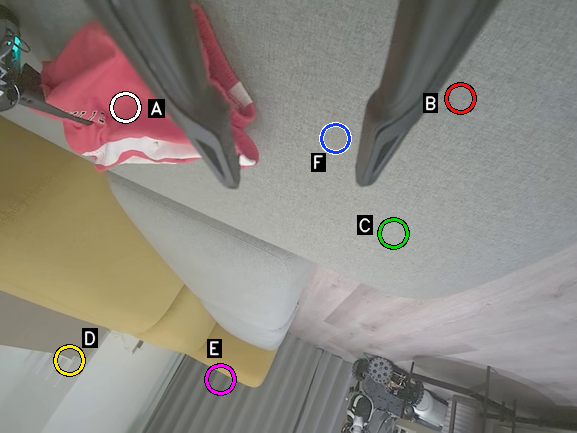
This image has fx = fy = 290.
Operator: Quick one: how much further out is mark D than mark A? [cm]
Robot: 135
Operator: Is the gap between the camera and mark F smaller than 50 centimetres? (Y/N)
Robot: Y
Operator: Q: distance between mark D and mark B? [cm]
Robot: 214
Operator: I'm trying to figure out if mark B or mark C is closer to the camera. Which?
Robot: mark B
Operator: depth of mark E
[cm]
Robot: 332
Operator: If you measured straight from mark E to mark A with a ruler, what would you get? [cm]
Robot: 363
